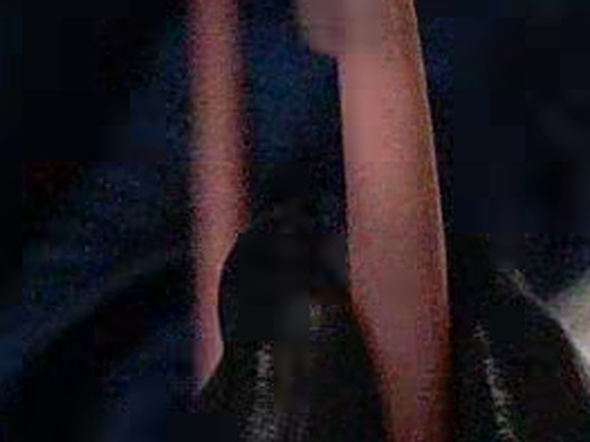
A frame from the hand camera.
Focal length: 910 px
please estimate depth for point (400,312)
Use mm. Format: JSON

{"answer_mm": 71}

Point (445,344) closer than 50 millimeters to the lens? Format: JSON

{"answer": false}

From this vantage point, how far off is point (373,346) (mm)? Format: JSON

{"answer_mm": 69}

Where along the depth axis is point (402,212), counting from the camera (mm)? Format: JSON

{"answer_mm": 76}

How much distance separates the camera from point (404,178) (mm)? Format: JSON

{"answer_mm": 77}

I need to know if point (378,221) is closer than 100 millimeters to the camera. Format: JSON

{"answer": true}

